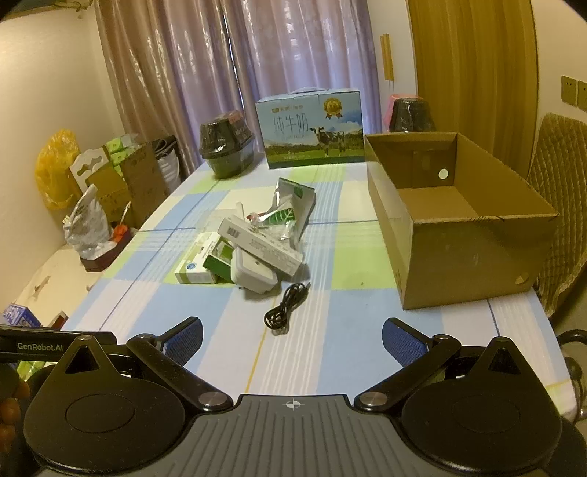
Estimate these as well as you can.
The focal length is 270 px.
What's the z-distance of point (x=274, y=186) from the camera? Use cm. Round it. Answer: 67 centimetres
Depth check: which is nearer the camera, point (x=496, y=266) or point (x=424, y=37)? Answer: point (x=496, y=266)
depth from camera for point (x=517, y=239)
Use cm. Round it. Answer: 24 centimetres
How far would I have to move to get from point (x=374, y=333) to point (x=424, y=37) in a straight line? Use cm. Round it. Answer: 85 centimetres
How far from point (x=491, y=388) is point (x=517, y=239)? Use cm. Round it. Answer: 28 centimetres
